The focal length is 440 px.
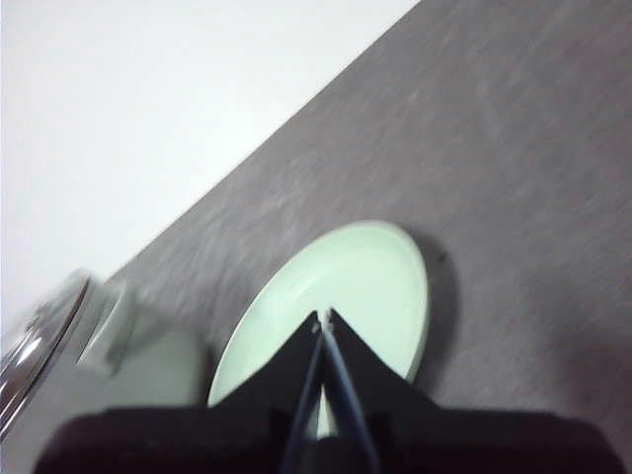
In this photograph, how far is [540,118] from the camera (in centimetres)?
31.5

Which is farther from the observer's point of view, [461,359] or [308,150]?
[308,150]

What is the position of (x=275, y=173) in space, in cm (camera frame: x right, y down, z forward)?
(-7.4, -9.4, 66.9)

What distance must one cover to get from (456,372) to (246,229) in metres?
0.416

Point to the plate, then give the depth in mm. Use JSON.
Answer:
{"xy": [369, 286], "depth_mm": 327}

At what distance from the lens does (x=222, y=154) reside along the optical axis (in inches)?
33.66

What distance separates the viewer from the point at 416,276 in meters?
0.277

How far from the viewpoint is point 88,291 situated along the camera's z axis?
351 millimetres

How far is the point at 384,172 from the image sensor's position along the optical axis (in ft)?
1.413

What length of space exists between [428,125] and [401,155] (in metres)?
0.038

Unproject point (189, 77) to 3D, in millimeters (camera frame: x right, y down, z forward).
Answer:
(-232, -272, 768)

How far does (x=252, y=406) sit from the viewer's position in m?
0.078

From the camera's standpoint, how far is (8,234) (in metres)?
0.968

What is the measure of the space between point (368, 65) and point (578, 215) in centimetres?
49.5

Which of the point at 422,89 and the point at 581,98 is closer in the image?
the point at 581,98

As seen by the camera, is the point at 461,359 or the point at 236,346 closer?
the point at 461,359

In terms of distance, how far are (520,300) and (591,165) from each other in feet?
0.306

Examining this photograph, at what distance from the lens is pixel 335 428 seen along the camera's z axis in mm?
110
